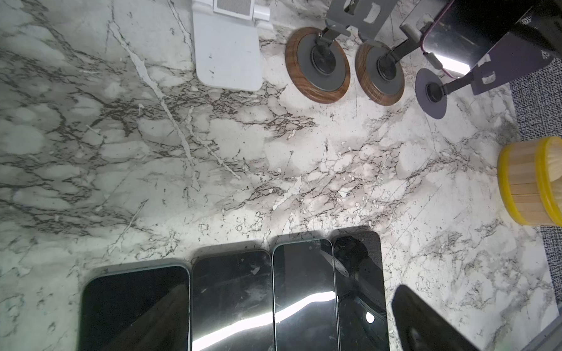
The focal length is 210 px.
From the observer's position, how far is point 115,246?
0.565ft

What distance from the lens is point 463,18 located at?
223mm

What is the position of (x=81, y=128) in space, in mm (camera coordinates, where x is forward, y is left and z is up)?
(176, 159, 35)

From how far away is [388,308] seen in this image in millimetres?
264

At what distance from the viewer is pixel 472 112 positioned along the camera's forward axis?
1.305 feet

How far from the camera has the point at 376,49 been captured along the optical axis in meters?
0.305

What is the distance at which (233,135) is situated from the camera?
0.219 meters

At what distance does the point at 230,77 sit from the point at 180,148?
84 millimetres

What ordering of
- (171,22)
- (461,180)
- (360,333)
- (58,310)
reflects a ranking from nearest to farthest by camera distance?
(58,310) → (171,22) → (360,333) → (461,180)

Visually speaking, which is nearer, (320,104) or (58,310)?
(58,310)

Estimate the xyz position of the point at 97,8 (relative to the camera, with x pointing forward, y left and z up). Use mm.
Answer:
(191, 159, 135)

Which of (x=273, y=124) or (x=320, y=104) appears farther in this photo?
(x=320, y=104)

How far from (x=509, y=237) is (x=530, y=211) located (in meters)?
0.058

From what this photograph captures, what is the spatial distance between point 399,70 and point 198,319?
388 millimetres

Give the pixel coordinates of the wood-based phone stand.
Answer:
[379, 73]

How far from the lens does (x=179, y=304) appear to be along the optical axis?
0.086 meters

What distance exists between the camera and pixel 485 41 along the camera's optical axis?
23.2cm

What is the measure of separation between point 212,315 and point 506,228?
0.540 meters
